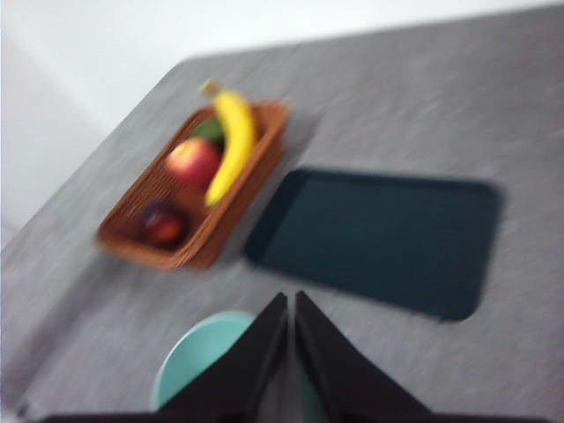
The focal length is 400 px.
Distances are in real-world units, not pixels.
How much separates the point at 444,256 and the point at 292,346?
0.174 meters

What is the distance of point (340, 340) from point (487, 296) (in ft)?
1.006

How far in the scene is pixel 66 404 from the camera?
1.491 feet

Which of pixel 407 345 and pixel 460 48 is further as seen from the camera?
pixel 460 48

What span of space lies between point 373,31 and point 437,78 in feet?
0.702

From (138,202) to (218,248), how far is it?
0.162 meters

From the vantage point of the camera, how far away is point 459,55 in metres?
0.571

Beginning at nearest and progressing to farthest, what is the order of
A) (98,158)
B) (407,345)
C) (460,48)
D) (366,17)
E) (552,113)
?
(407,345) → (552,113) → (460,48) → (366,17) → (98,158)

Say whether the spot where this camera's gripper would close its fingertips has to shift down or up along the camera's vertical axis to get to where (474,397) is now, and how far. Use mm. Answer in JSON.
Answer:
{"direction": "down", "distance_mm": 113}

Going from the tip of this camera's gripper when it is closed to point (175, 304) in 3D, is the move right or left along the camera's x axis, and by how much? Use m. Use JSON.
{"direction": "left", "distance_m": 0.139}

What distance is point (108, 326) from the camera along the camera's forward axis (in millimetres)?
507

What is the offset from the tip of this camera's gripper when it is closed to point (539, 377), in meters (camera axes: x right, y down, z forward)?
(0.185, 0.095, 0.172)

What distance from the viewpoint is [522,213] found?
15.08 inches

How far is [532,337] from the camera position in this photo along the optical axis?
0.314m

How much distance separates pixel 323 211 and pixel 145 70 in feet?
2.595

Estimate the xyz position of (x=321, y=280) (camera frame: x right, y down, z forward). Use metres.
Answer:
(0.034, 0.075, 0.420)

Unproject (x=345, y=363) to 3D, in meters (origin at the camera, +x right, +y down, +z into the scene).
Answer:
(0.011, 0.031, 0.080)

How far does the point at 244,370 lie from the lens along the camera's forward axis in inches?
3.09

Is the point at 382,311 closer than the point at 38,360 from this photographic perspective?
Yes

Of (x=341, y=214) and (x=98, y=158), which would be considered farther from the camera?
(x=98, y=158)

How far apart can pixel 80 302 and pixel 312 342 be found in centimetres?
56.3

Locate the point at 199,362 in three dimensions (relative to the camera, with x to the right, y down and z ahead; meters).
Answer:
(-0.083, 0.142, 0.371)

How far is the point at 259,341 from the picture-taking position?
0.296ft

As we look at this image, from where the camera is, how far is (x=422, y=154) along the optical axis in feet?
1.578

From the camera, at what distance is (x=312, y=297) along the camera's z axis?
41.5 cm

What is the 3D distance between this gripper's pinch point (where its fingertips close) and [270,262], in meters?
0.343

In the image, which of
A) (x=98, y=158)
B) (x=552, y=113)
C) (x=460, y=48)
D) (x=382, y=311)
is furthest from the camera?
(x=98, y=158)
